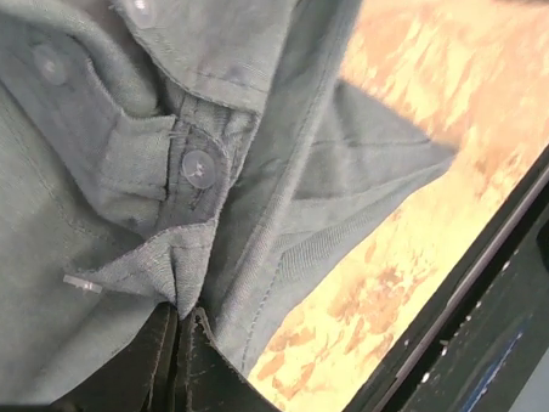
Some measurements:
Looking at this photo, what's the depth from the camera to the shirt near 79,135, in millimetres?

About 148 mm.

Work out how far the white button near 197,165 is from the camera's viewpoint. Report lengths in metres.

Approximately 0.146 m.

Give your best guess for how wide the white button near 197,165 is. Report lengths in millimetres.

I'd put it at 10 mm.

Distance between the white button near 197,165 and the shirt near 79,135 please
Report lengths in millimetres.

Estimated: 38 mm.

